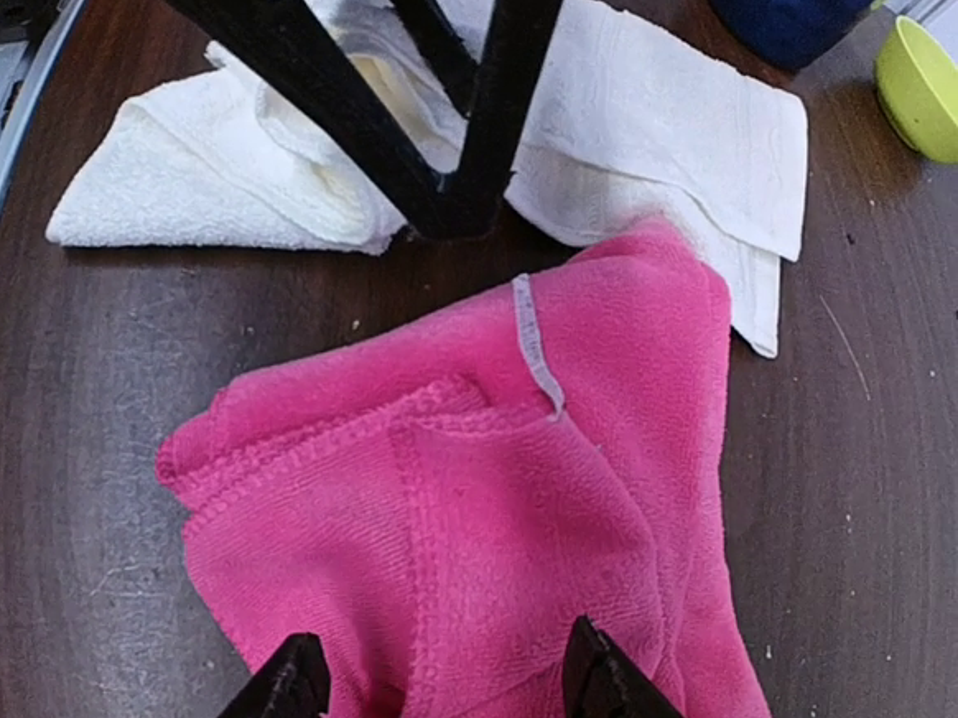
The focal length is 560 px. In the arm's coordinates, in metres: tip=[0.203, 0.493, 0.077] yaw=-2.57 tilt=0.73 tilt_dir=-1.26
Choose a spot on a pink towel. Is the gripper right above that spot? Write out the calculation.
Pink towel: pixel (392, 496)
Going straight down, the gripper lands at: (435, 648)
Error right in the picture ≈ -0.007 m
Error up in the picture ≈ 0.032 m
Picture right, in the arm's axes = (cos(yaw), sin(yaw)) = (cos(-2.57), sin(-2.57)) = (-0.841, -0.541)
Picture up, in the arm's axes = (-sin(yaw), cos(yaw)) = (0.541, -0.841)
Move = error right * picture right + error up * picture up = -0.007 * (-0.841, -0.541) + 0.032 * (0.541, -0.841) = (0.023, -0.023) m
New position = tip + move = (0.203, 0.493) + (0.023, -0.023) = (0.226, 0.470) m
Length of the move = sqrt(0.023^2 + (-0.023)^2) = 0.033 m
Lined up (within 0.02 m)? 0.033 >= 0.02, so no
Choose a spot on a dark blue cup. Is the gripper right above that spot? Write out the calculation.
Dark blue cup: pixel (787, 15)
Going straight down, the gripper lands at: (435, 648)
Error right in the picture ≈ 0.193 m
Error up in the picture ≈ 0.260 m
Picture right, in the arm's axes = (cos(yaw), sin(yaw)) = (cos(-2.57), sin(-2.57)) = (-0.841, -0.541)
Picture up, in the arm's axes = (-sin(yaw), cos(yaw)) = (0.541, -0.841)
Move = error right * picture right + error up * picture up = 0.193 * (-0.841, -0.541) + 0.260 * (0.541, -0.841) = (-0.022, -0.323) m
New position = tip + move = (0.203, 0.493) + (-0.022, -0.323) = (0.181, 0.170) m
Length of the move = sqrt((-0.022)^2 + (-0.323)^2) = 0.324 m
Lined up (within 0.02 m)? 0.324 >= 0.02, so no
